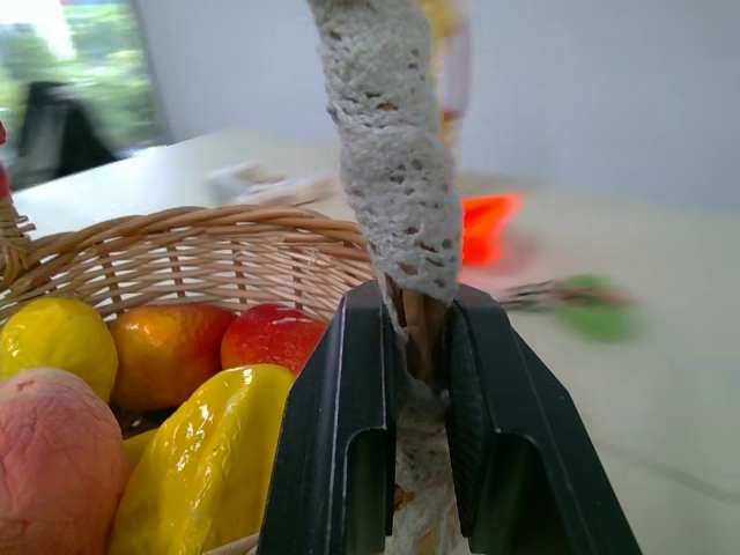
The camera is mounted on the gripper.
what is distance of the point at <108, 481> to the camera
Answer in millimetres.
147 mm
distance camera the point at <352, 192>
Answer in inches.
2.7 in
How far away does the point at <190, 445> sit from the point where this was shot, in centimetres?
14.4 cm
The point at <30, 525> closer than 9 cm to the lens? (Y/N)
N
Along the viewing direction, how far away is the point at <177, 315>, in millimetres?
241 mm
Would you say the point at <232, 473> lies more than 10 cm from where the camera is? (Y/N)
Y
